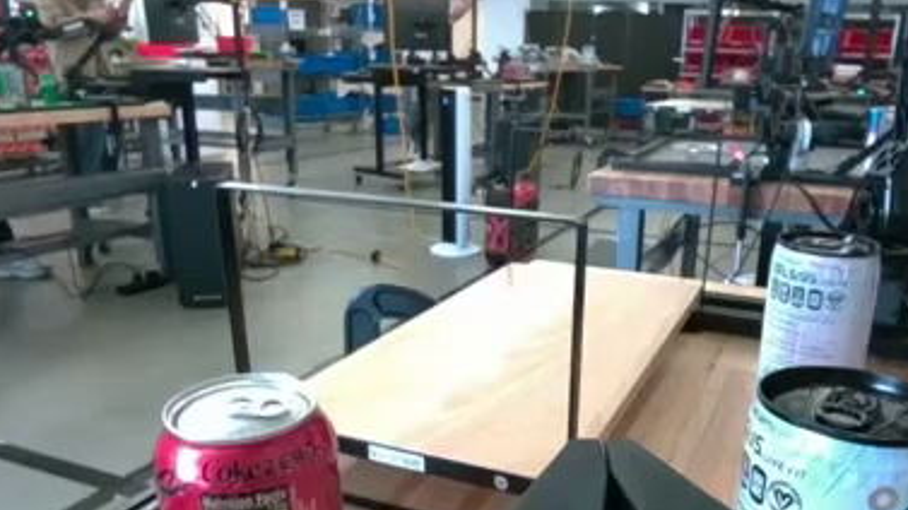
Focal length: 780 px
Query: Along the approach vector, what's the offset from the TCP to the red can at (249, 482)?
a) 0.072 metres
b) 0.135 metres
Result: b)
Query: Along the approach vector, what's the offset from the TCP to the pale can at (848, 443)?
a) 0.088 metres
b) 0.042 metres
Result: a)
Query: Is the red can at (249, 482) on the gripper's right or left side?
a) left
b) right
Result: a)
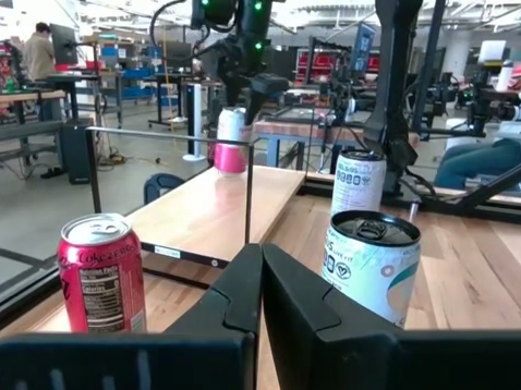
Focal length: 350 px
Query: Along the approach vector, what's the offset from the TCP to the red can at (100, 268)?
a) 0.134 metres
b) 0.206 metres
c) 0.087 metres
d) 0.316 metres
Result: a)
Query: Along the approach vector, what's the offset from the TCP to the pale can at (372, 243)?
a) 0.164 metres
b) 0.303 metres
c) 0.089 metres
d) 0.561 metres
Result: c)
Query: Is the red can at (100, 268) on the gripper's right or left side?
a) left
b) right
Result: a)
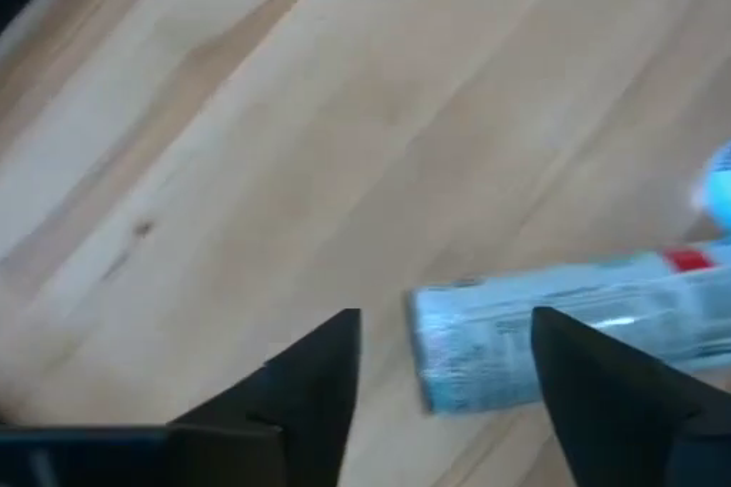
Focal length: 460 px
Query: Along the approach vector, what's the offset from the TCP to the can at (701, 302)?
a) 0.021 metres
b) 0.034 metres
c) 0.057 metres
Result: b)
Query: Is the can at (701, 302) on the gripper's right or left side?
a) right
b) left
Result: a)
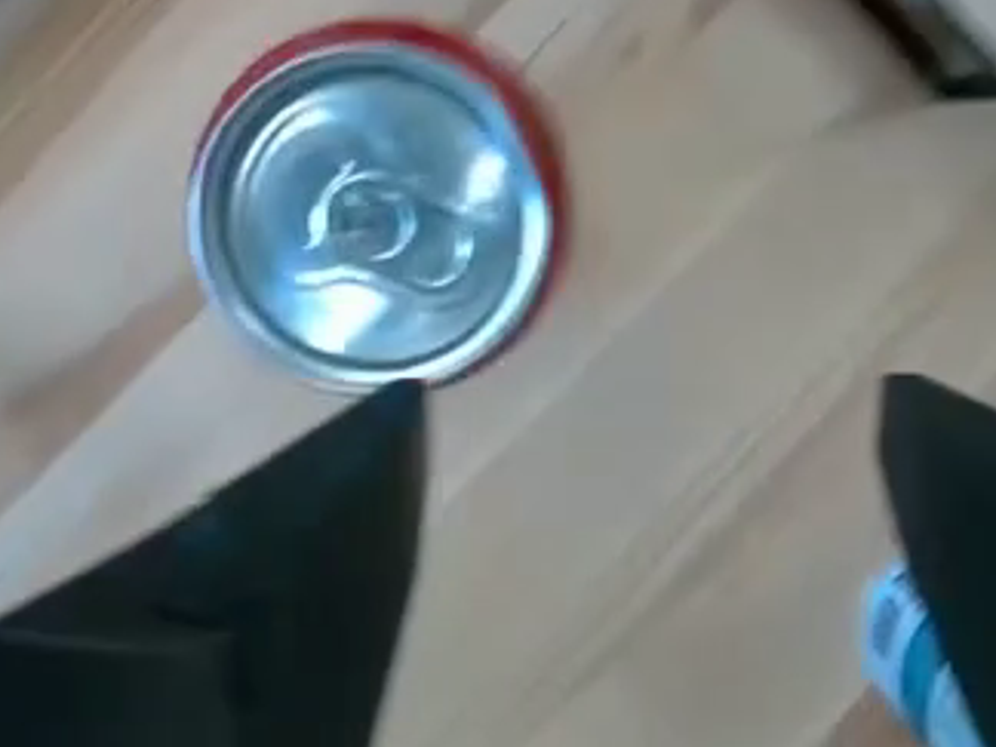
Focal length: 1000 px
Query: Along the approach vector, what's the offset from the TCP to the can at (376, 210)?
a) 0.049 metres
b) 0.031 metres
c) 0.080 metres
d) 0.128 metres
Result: a)
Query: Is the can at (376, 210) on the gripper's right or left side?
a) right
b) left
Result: b)
